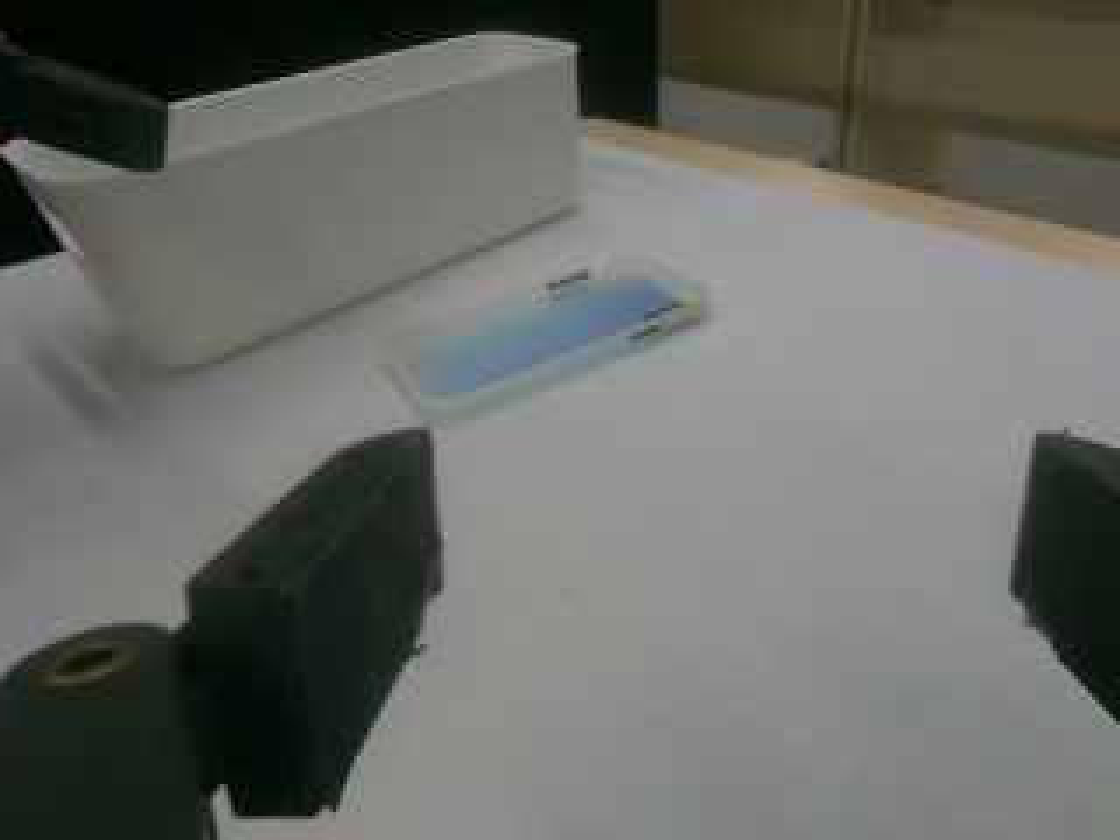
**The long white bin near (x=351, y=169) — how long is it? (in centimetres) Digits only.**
25.9

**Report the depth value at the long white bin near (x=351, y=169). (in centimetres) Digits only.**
36.5

